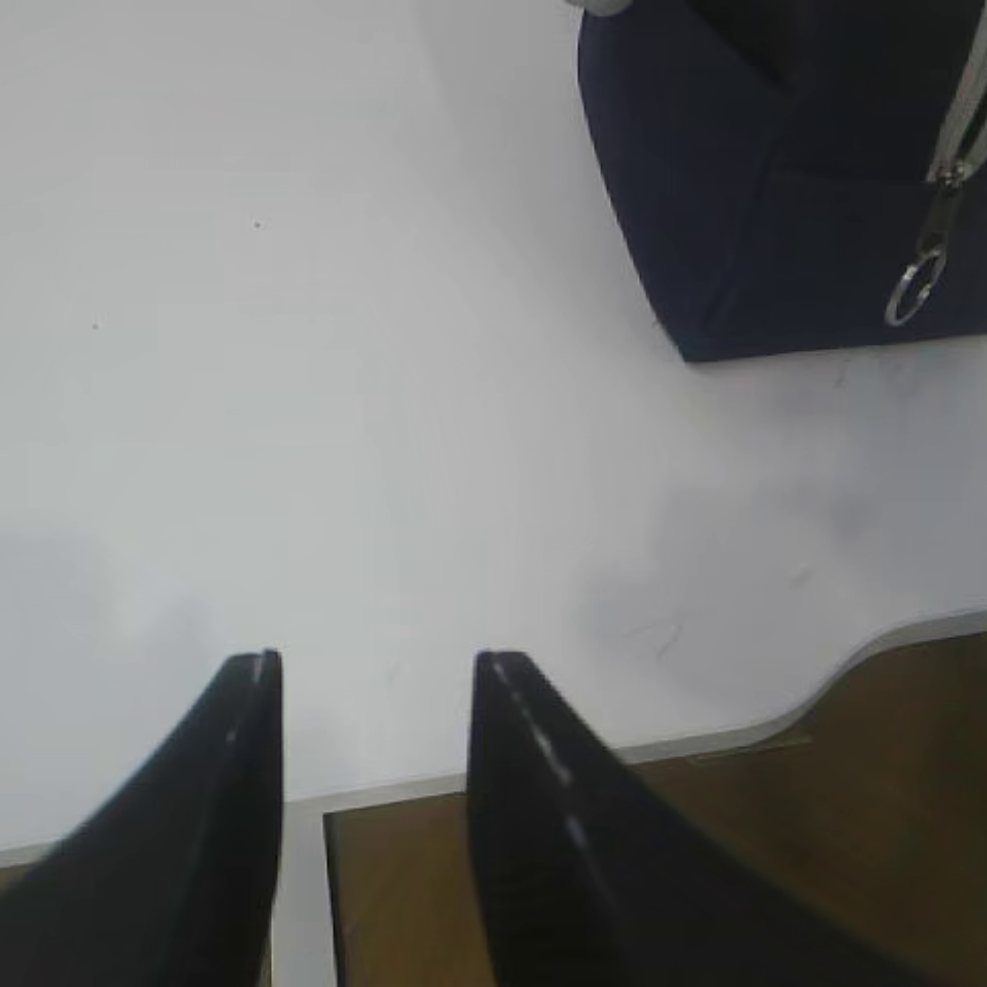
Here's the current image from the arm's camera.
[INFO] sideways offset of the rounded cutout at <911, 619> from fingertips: 17.9 cm to the right
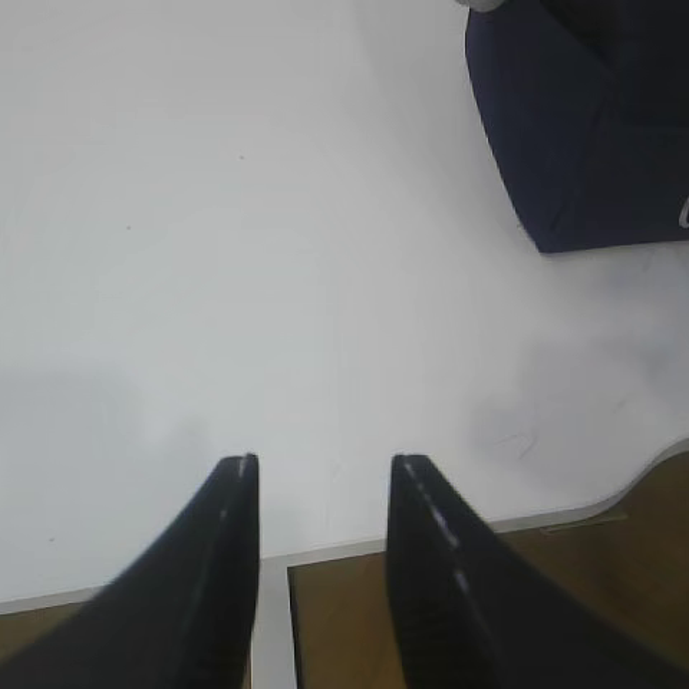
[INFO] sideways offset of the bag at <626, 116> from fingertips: 13.6 cm to the right
